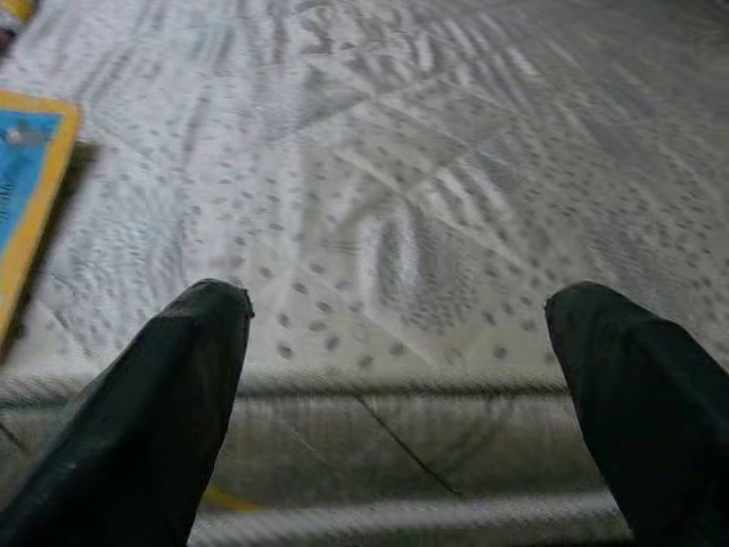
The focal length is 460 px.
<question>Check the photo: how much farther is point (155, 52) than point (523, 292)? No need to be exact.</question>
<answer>0.13 meters</answer>
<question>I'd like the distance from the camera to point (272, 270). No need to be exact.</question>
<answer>0.25 meters</answer>
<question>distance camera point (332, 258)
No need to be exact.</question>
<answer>0.26 meters</answer>
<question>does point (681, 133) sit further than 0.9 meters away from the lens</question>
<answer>no</answer>
